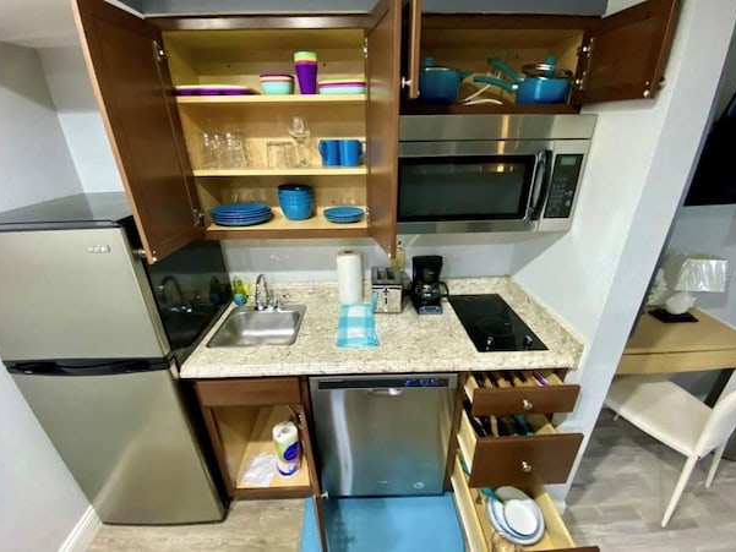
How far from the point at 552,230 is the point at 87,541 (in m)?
2.39

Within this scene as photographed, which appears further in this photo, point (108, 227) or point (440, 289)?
point (440, 289)

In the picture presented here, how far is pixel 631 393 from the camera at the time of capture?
59.8 inches

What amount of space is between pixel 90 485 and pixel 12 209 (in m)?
1.14

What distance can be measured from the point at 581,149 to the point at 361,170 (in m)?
0.78

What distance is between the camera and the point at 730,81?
116cm

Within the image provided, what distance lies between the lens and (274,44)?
1.16 meters

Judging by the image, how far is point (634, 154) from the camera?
894mm

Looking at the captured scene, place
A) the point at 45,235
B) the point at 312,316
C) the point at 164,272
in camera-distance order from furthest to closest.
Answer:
1. the point at 312,316
2. the point at 164,272
3. the point at 45,235

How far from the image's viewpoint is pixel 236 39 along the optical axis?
3.58 feet

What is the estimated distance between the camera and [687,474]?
1.31 metres

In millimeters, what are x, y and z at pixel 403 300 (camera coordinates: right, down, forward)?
(180, 124, 1544)

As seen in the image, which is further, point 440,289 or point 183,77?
point 440,289

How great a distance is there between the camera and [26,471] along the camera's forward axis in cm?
115

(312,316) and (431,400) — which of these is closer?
(431,400)

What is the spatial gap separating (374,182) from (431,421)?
0.99m

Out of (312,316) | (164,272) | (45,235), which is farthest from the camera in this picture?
(312,316)

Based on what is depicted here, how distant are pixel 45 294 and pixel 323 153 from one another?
1.02m

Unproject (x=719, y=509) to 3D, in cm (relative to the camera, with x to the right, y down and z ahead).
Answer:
(169, 113, 148)

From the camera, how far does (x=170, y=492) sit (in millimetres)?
1301

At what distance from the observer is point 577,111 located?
43.1 inches

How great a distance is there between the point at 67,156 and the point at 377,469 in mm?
1932

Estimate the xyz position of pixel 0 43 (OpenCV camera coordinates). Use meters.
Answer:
(-1.28, -0.81, 1.06)
